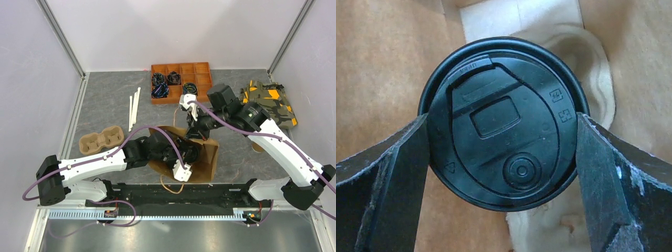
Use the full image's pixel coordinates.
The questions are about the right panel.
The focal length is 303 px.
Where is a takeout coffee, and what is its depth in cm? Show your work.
Location: (503, 122)
Endpoints: (484, 206), (518, 39)
Size in the image = √((518 - 484)² + (206 - 39)²) = 170 px
Physical size ≈ 8.1 cm
Distance from the camera = focal length × physical size / size in the image = 303 × 8.1 / 170 = 14.4 cm
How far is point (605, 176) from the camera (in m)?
0.098
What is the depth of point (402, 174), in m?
0.099
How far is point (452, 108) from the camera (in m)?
0.142
